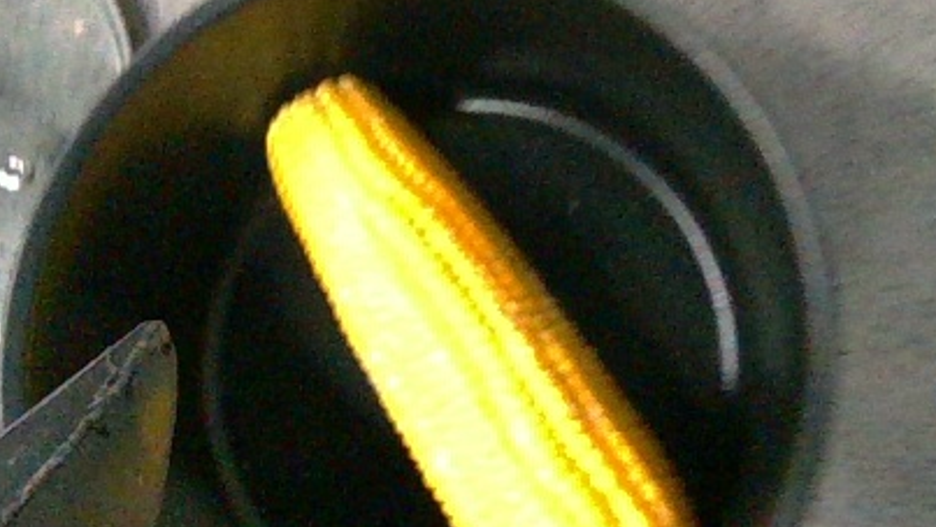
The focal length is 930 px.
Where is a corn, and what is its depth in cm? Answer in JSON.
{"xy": [553, 484], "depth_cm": 19.5}
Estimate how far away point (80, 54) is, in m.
0.31
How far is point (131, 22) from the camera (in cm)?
31.3
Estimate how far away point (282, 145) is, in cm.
24.5
